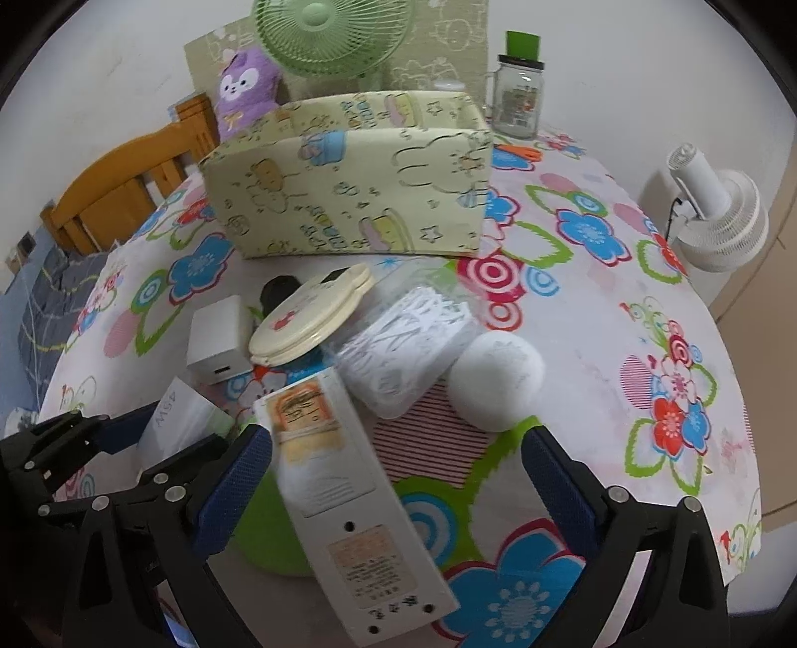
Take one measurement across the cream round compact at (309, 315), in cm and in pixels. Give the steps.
Actual size ~ 8.0 cm
Edges: (253, 363), (367, 267)
Size in pixels = sqrt((367 - 253)**2 + (363 - 267)**2) = 149 px
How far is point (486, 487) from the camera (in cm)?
13.2
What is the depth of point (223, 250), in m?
0.25
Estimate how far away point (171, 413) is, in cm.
13.0
